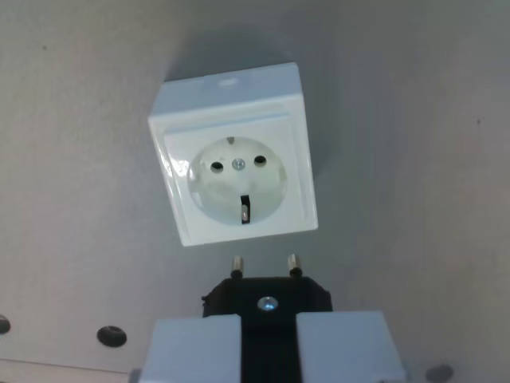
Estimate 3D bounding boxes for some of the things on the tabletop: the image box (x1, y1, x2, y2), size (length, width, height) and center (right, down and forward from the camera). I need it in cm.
white power socket: [149, 63, 318, 246]; [6.0, 5.8, 5.2]; [-0.7, -1.8, 21.4] cm

